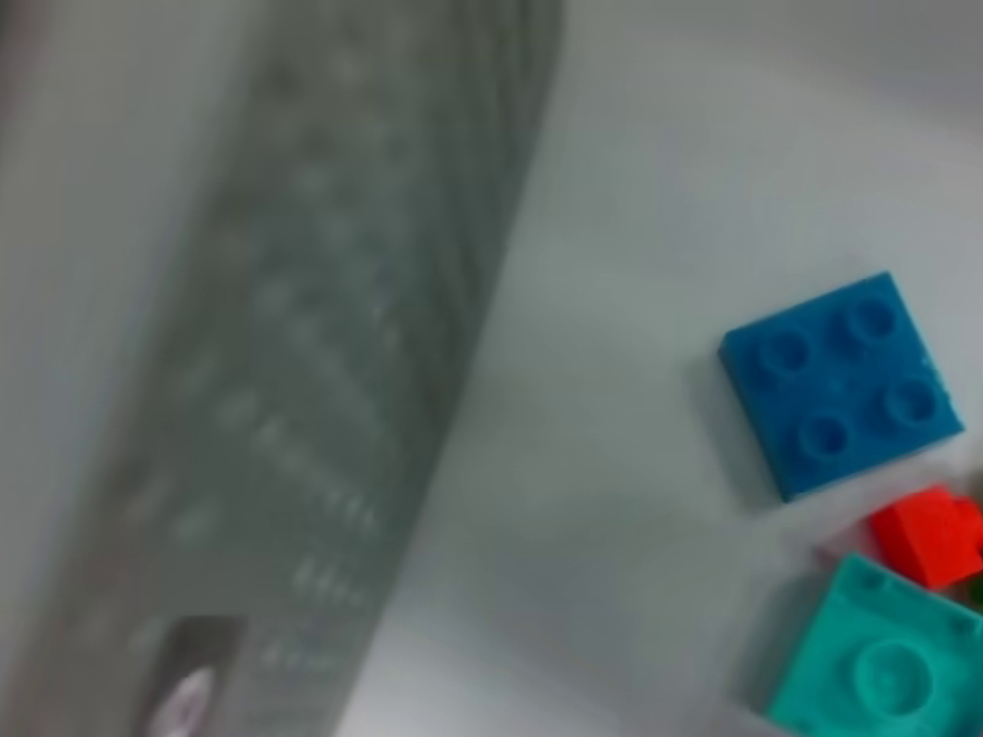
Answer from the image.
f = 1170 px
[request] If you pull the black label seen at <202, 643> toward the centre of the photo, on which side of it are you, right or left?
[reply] Right
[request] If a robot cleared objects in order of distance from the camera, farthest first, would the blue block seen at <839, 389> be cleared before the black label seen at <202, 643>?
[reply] Yes
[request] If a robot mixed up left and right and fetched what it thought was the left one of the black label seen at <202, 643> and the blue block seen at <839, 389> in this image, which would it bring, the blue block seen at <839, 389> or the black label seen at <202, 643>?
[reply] The blue block
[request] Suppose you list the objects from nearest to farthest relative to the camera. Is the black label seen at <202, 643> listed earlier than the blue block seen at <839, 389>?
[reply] Yes
